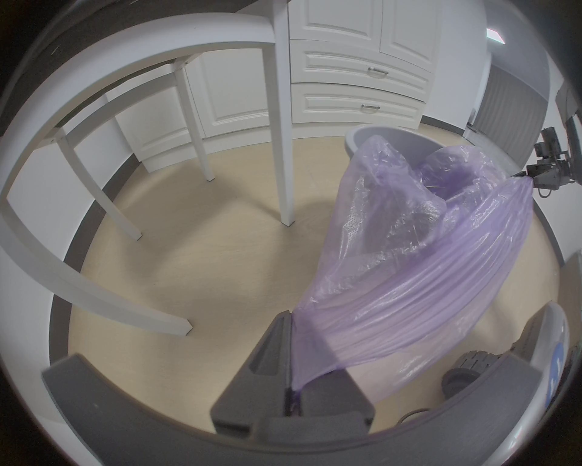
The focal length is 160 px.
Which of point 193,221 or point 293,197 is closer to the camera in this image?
point 293,197

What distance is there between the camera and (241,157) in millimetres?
629

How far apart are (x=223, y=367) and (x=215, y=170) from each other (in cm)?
64.7

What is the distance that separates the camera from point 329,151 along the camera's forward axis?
2.069ft

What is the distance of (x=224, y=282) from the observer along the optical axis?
1.031 feet

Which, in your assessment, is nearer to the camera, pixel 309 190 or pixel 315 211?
pixel 315 211

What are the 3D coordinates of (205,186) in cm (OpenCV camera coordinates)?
(-31.3, -17.2, 51.8)

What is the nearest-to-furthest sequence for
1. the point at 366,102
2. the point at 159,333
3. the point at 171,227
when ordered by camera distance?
the point at 159,333, the point at 171,227, the point at 366,102

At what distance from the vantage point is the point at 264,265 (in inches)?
13.26

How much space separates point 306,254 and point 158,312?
12.06 inches

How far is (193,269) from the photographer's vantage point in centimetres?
33.2

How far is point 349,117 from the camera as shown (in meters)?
0.645

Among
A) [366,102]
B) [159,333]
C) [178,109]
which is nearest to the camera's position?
[159,333]

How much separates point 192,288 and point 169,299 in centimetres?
6.7

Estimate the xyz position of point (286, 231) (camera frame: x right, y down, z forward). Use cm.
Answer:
(-1.0, -0.6, 38.7)

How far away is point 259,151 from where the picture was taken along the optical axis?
2.143 feet

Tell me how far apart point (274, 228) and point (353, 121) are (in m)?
0.719

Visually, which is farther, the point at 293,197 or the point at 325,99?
the point at 325,99

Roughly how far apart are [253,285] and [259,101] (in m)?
0.701

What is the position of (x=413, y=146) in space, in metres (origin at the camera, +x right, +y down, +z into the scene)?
(0.219, -0.156, 0.214)

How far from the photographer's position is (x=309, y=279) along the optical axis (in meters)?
0.315

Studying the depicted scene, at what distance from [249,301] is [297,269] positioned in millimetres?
119

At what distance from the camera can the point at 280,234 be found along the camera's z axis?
0.382m
